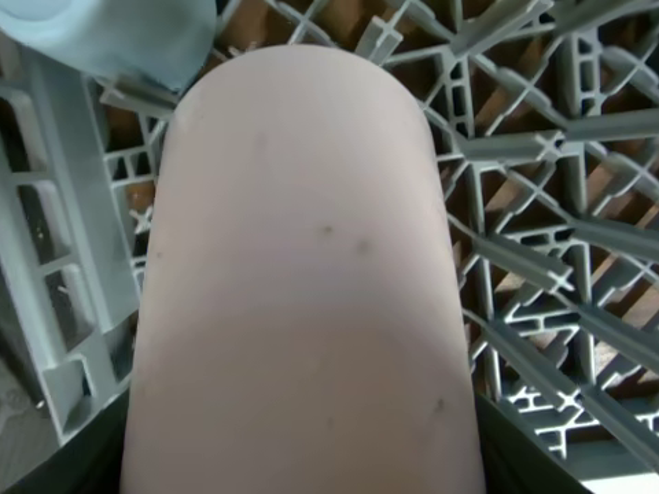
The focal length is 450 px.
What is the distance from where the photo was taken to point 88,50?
158 mm

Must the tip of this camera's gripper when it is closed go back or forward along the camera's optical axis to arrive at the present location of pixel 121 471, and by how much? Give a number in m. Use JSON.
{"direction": "back", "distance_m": 0.020}

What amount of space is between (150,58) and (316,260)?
163mm

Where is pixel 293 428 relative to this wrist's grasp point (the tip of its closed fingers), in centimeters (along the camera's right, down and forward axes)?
(0.5, -1.2, -3.8)

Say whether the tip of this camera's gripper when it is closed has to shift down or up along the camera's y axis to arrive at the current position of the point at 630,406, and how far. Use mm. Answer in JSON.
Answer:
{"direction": "down", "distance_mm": 62}

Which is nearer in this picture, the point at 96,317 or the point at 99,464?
the point at 99,464

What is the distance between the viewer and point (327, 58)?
86mm

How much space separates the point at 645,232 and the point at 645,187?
40 millimetres

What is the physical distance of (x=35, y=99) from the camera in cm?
18.4

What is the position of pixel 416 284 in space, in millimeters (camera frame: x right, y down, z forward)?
(14, 6, 72)

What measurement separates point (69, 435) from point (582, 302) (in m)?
0.269

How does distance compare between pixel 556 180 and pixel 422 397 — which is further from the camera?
pixel 556 180

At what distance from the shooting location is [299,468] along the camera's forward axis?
54mm

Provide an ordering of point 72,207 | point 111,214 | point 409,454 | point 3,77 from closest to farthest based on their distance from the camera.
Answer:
point 409,454, point 3,77, point 72,207, point 111,214

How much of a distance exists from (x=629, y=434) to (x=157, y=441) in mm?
286

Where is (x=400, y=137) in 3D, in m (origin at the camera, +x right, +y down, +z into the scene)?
(0.013, -0.020, 0.085)

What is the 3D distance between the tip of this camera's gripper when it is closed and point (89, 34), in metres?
0.145

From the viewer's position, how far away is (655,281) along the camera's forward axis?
26.2cm

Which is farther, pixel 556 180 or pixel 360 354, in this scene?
pixel 556 180

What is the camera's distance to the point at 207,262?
0.068m

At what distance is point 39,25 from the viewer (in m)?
0.145

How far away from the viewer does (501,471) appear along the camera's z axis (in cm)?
8.6

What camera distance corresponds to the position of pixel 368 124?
82mm

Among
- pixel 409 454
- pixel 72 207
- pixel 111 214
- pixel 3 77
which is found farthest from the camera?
pixel 111 214

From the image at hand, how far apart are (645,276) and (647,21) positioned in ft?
0.438

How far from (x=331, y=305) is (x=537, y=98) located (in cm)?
21.9

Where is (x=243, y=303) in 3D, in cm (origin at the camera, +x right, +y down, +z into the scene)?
(-1.2, 0.8, 6.3)
